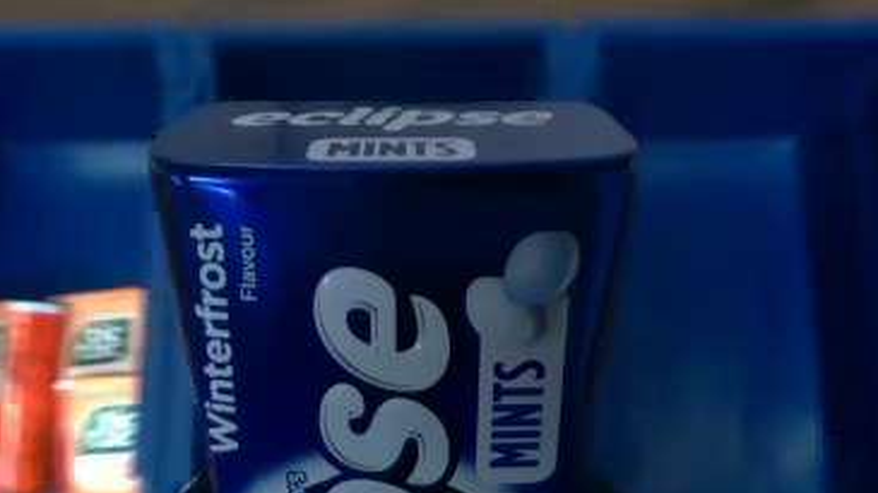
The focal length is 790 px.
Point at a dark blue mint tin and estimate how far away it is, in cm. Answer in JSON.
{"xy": [390, 234], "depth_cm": 5.7}
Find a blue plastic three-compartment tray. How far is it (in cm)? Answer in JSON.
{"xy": [814, 434], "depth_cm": 25.6}
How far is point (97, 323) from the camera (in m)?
0.245
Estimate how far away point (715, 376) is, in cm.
26.2
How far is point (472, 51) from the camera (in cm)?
21.0
